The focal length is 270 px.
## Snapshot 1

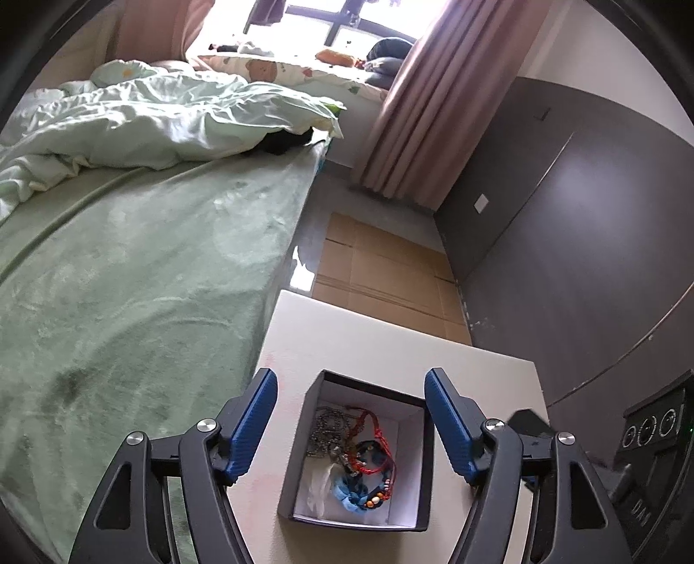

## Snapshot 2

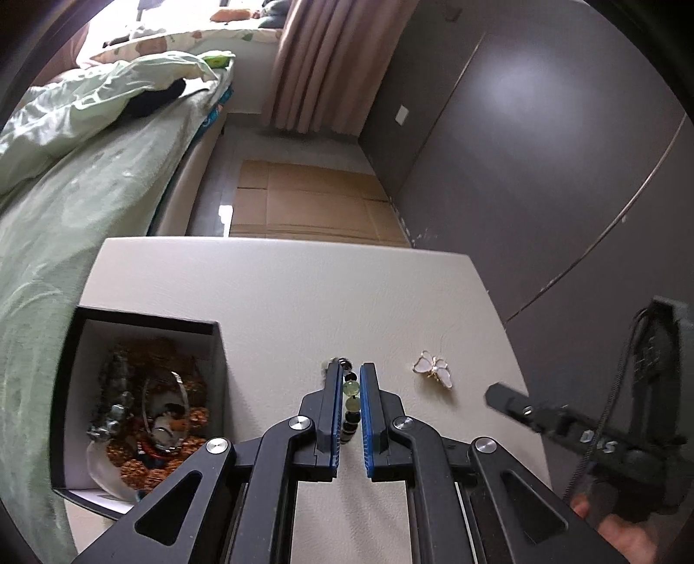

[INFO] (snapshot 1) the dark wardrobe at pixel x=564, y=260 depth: 65.9 cm.
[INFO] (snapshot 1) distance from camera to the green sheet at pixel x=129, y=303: 21.0 cm.
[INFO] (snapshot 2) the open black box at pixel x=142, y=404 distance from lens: 11.9 cm.
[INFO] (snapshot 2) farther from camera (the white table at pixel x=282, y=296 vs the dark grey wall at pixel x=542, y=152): The dark grey wall.
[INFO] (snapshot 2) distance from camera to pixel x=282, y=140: 123.6 cm.
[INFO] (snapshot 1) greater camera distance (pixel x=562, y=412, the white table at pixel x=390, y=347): Pixel x=562, y=412.
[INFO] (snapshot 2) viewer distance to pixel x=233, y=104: 110.0 cm.
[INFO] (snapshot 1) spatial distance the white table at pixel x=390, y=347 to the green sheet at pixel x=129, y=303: 29.8 cm.
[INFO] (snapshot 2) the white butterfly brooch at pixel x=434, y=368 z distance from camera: 21.3 cm.
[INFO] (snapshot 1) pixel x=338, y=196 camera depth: 141.0 cm.
